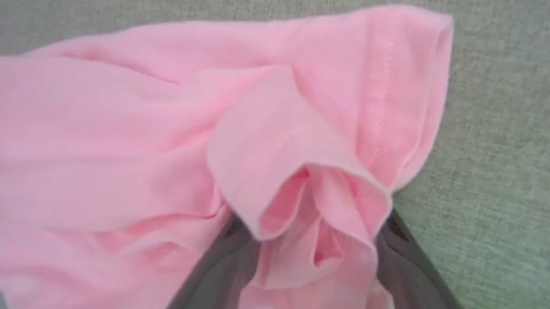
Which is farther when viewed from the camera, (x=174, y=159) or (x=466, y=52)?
(x=174, y=159)

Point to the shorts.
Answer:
(304, 194)

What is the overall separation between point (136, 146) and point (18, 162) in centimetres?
5.9

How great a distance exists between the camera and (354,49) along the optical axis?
0.087 metres

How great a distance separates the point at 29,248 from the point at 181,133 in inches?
3.60

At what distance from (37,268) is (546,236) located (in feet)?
0.605

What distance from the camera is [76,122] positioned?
4.71 inches

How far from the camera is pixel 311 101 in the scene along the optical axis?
0.306 ft

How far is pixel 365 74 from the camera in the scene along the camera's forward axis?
0.086m

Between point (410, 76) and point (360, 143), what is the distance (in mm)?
23

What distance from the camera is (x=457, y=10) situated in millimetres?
80

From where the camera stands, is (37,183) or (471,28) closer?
(471,28)

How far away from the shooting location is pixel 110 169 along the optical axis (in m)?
0.112

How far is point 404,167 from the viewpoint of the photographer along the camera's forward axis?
84 millimetres

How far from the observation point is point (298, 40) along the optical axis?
9.4cm

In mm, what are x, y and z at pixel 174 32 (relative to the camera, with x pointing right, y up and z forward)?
(-34, 41, 108)

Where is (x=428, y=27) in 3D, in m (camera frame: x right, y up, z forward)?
(0.042, 0.035, 0.080)
